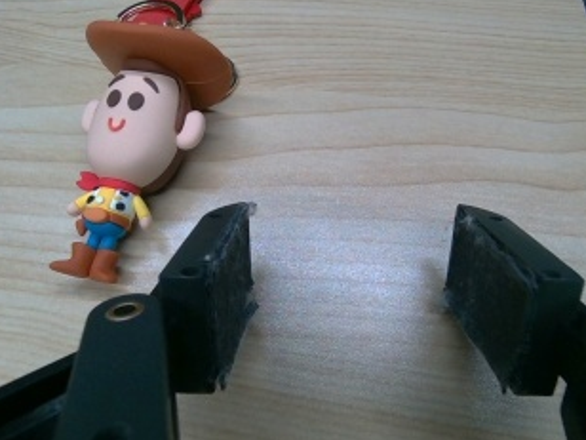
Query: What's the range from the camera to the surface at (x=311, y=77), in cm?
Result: 14.9 cm, roughly.
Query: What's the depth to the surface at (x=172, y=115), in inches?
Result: About 4.6 in.
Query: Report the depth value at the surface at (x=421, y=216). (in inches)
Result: Estimated at 4.7 in.
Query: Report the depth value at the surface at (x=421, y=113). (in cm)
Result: Depth: 13.9 cm.
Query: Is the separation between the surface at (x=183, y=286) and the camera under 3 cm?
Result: No
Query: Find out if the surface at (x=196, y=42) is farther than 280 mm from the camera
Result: No
